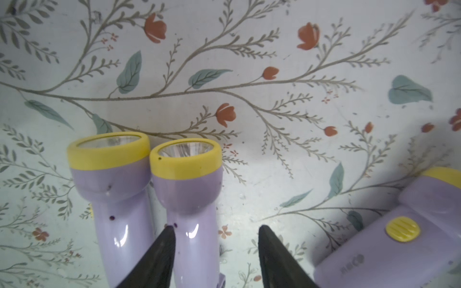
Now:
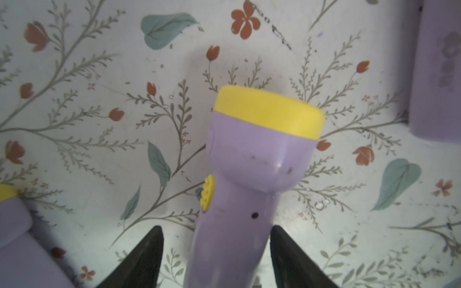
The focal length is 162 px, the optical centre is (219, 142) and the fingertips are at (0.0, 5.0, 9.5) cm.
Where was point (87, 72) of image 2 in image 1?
[330, 88]
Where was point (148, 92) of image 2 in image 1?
[365, 129]
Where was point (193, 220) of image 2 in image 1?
[333, 229]
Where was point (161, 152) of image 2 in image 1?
[344, 174]
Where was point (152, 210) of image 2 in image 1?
[308, 210]
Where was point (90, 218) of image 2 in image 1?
[255, 193]
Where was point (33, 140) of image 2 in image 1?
[248, 113]
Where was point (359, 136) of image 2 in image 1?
out of view
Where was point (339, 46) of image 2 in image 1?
out of view
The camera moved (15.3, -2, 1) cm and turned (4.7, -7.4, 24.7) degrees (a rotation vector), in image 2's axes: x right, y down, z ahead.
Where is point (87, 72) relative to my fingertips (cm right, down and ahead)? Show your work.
In image 1: (330, 88)
Lens distortion: small
With the camera's turn undone = (330, 88) rotated by (-4.7, 7.4, -24.7) degrees = (325, 50)
Shift in x = 325 - 87 = 238 px
Pixels from centre = 325 - 219 = 106 px
Depth = (focal length · move right - pixels from centre · move ahead) / shift = (162 · 15.3 - 106 · 1) / 238 = (2478.6 - 106) / 238 = 2372.6 / 238 = 10.0 cm
Right of the camera ≈ -8.2 cm
Down from the camera ≈ -4.1 cm
From the fingertips = (right, down, depth) - fingertips = (-8.2, -4.1, 10.0) - (0.0, 5.0, 9.5) = (-8.2, -9.1, 0.5) cm
Between the fingers? no
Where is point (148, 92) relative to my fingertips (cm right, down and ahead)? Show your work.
In image 1: (365, 129)
Lens distortion: small
With the camera's turn undone = (365, 129) rotated by (-4.7, 7.4, -24.7) degrees = (385, 70)
Shift in x = 385 - 148 = 237 px
Pixels from centre = 385 - 219 = 166 px
Depth = (focal length · move right - pixels from centre · move ahead) / shift = (162 · 15.3 - 166 · 1) / 237 = (2478.6 - 166) / 237 = 2312.6 / 237 = 9.8 cm
Right of the camera ≈ -4.3 cm
Down from the camera ≈ -2.8 cm
From the fingertips = (right, down, depth) - fingertips = (-4.3, -2.8, 9.8) - (0.0, 5.0, 9.5) = (-4.3, -7.8, 0.3) cm
Between the fingers? no
